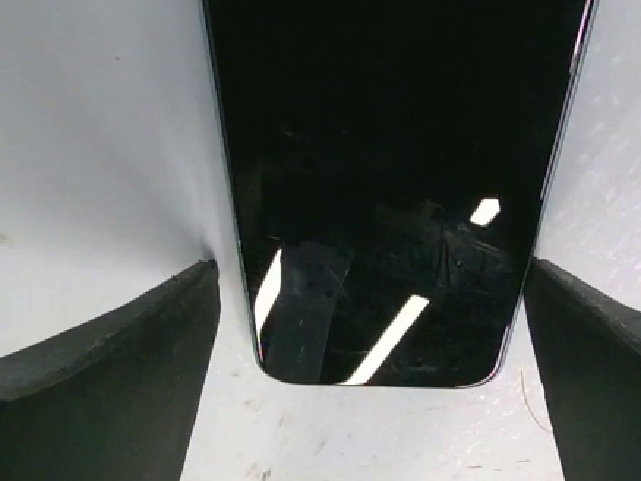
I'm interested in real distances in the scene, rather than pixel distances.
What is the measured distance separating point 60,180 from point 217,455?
0.389ft

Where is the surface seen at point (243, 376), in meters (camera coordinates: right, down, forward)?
(-0.023, 0.042, 0.182)

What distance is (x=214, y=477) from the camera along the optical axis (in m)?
0.222

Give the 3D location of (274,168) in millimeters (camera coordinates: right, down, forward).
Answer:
(-10, -16, 128)

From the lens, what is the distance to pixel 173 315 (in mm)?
118

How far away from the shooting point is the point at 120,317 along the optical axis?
0.350 ft

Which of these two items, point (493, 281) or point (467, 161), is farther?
point (493, 281)

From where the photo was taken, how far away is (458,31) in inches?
4.14

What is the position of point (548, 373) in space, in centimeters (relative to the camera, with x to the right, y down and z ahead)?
(5.2, 3.0, 12.8)

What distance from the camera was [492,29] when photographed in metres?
0.105

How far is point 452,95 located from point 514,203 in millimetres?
32

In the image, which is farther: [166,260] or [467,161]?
[166,260]

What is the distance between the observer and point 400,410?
19.1 cm

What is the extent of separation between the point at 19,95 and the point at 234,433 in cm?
12.8

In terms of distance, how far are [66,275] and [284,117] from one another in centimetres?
7.9

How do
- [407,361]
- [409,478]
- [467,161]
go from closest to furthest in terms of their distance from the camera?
[467,161], [407,361], [409,478]

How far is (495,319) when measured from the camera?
154mm

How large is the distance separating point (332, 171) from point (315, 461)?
0.421 feet

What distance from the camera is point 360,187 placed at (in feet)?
0.425

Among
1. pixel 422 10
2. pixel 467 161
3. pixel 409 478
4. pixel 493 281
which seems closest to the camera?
pixel 422 10

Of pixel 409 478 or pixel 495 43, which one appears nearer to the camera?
pixel 495 43

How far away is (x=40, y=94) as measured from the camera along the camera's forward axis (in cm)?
12.5
